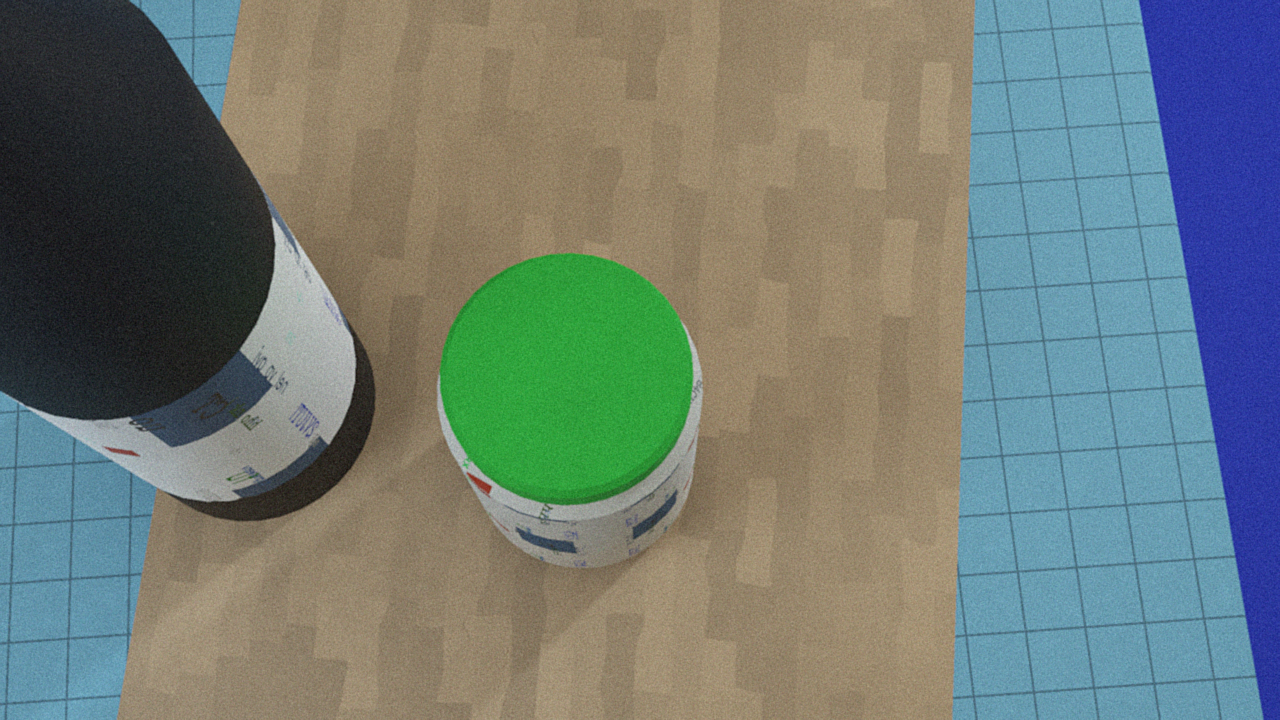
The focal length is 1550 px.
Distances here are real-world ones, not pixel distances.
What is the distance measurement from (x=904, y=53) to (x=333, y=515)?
277 mm

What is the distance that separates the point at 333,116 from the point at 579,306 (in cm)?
19.7

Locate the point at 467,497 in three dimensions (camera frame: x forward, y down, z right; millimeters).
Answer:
(551, 49, -62)

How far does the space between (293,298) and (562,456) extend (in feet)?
0.287

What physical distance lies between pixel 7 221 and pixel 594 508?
0.621 feet

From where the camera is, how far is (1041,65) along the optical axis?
1.954 ft

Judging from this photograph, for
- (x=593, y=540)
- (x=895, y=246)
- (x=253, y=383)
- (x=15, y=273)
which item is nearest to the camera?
(x=15, y=273)

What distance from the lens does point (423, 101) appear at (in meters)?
0.593

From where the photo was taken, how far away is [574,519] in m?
0.444

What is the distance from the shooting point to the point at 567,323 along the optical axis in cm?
43.9

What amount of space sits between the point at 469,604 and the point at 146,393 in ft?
0.601

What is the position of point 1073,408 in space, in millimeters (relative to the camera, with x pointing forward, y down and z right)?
(559, 18, 157)

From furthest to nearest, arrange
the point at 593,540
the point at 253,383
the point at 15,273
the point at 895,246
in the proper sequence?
1. the point at 895,246
2. the point at 593,540
3. the point at 253,383
4. the point at 15,273

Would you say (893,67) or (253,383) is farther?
(893,67)

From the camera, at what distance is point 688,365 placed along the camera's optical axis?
1.431ft

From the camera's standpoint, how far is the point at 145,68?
33.0 cm

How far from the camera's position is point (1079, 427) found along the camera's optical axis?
0.557 m

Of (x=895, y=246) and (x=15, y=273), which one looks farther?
(x=895, y=246)

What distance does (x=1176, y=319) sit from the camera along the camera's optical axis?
22.35 inches

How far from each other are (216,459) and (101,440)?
0.041 meters

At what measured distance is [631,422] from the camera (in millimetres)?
431

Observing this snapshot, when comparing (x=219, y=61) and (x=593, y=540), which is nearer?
(x=593, y=540)

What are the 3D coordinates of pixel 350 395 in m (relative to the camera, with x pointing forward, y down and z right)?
(0.519, 0.012, -0.097)
